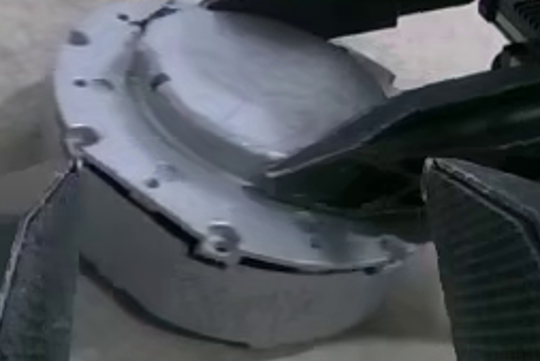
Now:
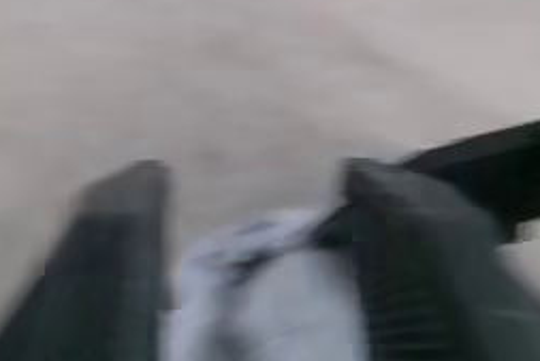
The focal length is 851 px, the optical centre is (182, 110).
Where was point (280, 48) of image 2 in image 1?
out of view
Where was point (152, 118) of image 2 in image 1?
out of view
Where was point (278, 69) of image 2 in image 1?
out of view
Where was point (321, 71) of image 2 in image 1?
out of view
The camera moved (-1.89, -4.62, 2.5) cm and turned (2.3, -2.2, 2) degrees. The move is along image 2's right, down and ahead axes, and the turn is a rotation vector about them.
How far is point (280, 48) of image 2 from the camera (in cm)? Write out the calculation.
In image 1: out of view, so can't triangulate
Estimated depth ≈ 29.5 cm
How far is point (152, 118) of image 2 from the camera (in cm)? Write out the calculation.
In image 1: out of view, so can't triangulate
Estimated depth ≈ 25.0 cm
